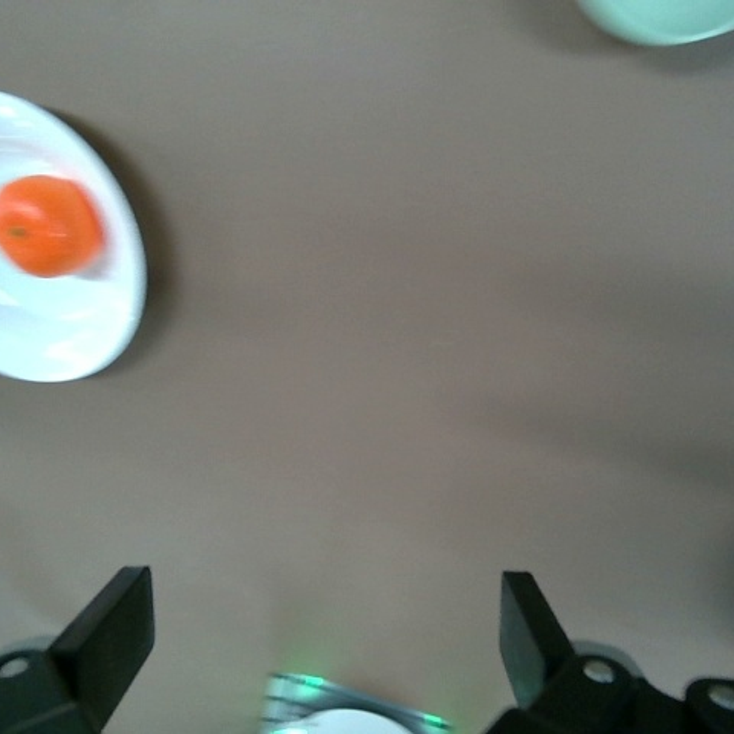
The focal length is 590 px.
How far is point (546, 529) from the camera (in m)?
0.50
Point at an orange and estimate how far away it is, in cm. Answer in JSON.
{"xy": [46, 225], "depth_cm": 41.2}
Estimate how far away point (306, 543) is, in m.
0.56
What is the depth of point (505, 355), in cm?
44.8
